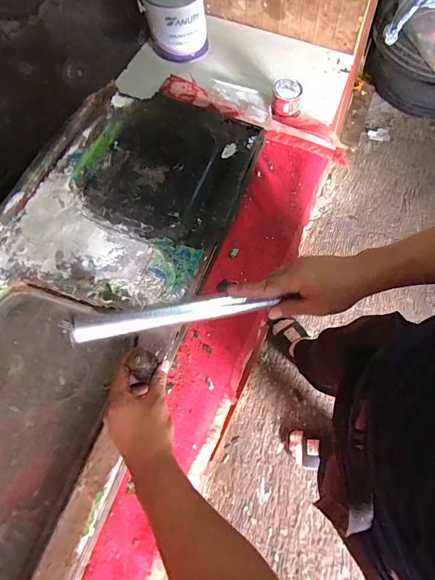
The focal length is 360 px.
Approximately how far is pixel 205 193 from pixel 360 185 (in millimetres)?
1063

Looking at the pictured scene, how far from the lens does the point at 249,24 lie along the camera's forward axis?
954 millimetres

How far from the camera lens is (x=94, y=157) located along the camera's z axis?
746mm

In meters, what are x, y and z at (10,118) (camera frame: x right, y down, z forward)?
(-0.365, -0.318, 0.685)

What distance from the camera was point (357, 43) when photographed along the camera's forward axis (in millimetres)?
859

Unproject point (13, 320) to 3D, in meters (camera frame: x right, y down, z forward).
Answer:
(-0.328, 0.040, 0.676)

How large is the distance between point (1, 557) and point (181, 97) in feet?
2.77

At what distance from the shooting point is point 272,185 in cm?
76.4

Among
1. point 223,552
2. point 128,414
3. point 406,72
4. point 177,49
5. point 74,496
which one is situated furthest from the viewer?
point 406,72

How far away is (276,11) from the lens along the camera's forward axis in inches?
34.29

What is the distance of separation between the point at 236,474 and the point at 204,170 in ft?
3.16

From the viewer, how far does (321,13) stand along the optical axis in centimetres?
82.0

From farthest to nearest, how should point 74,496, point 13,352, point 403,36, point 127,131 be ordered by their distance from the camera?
point 403,36 → point 127,131 → point 13,352 → point 74,496

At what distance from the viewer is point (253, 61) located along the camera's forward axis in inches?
35.28

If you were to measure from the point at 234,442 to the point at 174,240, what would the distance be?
82.3cm

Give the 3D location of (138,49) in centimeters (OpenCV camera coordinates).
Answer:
(-20.7, -66.0, 94.5)

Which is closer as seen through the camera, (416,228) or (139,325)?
(139,325)

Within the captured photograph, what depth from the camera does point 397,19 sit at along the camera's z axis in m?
1.24

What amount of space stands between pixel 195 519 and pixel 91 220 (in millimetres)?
515

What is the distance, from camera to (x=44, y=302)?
2.209ft

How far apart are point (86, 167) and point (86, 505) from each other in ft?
1.84

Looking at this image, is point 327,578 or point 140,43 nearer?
point 140,43

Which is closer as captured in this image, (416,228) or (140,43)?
(140,43)
